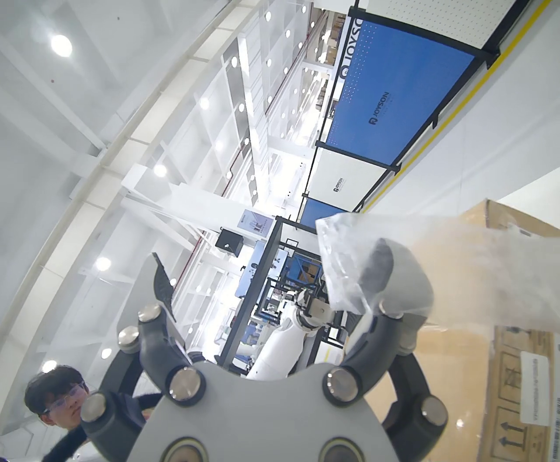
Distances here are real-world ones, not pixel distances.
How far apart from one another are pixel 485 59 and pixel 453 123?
482 mm

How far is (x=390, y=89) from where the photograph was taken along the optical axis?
1.857 metres

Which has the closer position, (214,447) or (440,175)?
(214,447)

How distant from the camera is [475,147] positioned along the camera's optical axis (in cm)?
132.5

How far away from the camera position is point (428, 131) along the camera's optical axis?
2046 millimetres

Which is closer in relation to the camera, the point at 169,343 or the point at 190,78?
the point at 169,343

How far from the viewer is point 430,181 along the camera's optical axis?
1.769 m

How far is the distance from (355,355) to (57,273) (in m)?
3.992

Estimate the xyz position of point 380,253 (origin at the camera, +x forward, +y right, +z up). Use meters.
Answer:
(0.091, 0.047, -0.009)

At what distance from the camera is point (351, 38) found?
1.651 m

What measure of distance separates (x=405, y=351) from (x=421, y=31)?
7.552 feet

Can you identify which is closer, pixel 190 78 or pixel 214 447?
pixel 214 447

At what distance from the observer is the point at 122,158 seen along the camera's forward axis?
128.27 inches

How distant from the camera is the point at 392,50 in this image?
5.222 feet

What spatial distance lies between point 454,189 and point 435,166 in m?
0.447

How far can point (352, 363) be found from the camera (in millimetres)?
64

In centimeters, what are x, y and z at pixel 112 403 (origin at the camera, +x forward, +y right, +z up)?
(6.1, -4.8, -5.1)
